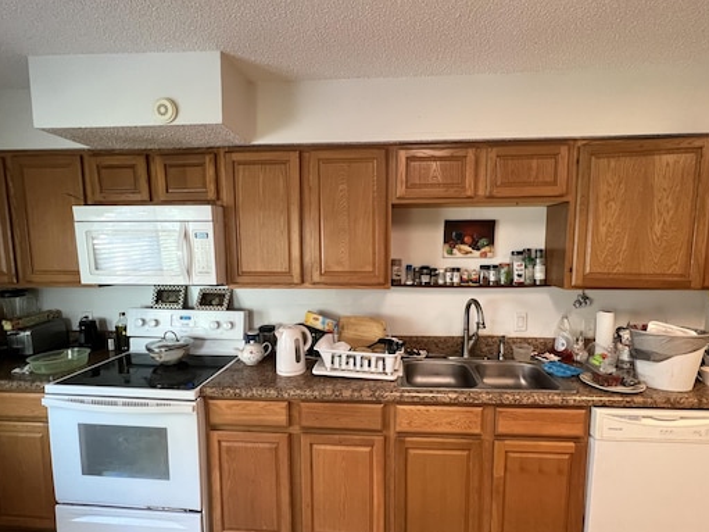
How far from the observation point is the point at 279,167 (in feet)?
6.84

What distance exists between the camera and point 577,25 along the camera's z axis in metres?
1.48

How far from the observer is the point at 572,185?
1.87m

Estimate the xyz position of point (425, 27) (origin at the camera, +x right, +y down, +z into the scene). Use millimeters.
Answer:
(288, -946, 1523)

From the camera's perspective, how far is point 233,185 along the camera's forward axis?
83.7 inches

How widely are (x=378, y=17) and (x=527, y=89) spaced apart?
0.89 m

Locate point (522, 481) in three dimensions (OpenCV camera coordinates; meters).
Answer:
(0.80, 1.03, 1.67)

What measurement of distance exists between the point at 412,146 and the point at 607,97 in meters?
0.98

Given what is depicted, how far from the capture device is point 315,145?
6.76 ft

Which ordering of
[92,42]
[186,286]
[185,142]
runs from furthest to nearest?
1. [186,286]
2. [185,142]
3. [92,42]

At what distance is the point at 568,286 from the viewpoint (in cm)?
190

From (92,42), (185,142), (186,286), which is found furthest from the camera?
(186,286)

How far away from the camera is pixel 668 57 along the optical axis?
1.71 meters

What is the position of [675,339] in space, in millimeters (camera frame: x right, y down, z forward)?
(1476, 341, 1613)

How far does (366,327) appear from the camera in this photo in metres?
2.25

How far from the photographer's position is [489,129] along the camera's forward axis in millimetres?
1903

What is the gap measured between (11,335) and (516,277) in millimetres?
3074

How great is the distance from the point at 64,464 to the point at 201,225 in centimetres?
137

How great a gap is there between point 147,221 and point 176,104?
0.65 meters

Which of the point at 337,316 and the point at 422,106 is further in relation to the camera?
the point at 337,316

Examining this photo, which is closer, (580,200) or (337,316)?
(580,200)

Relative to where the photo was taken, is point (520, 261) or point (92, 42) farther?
point (520, 261)

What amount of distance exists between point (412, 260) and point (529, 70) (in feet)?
3.82
